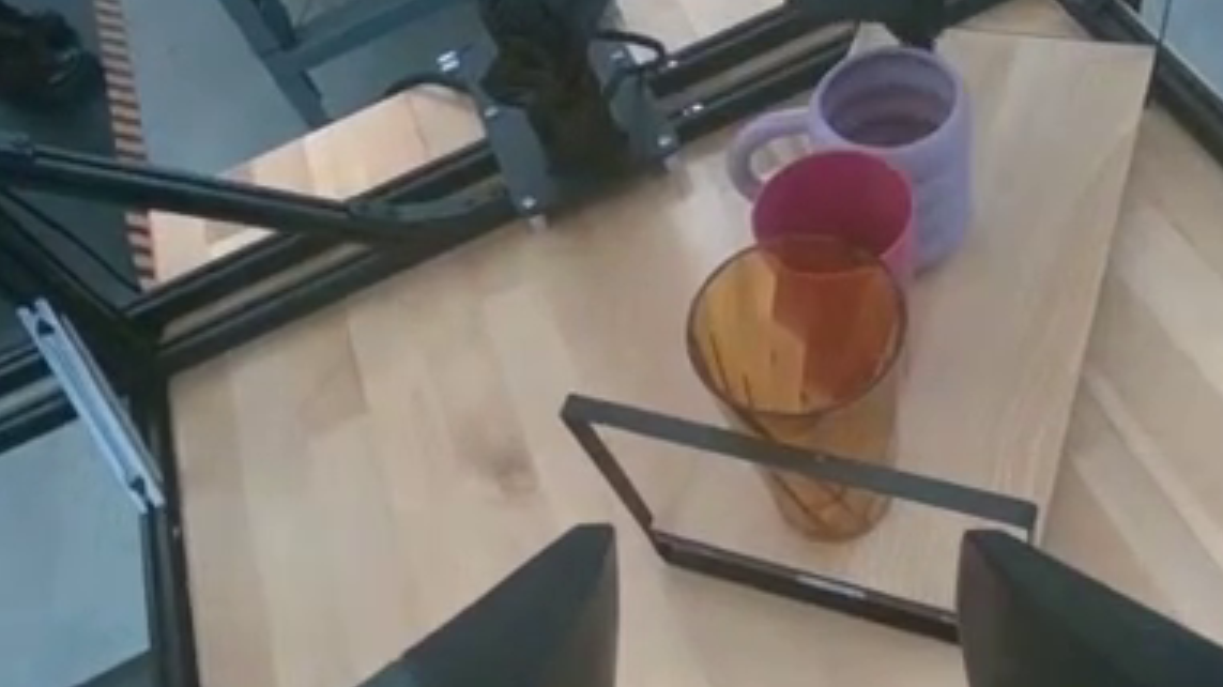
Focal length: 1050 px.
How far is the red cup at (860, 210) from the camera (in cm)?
50.5
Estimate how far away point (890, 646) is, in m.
0.555
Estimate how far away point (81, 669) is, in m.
1.691
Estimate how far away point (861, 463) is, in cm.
42.3
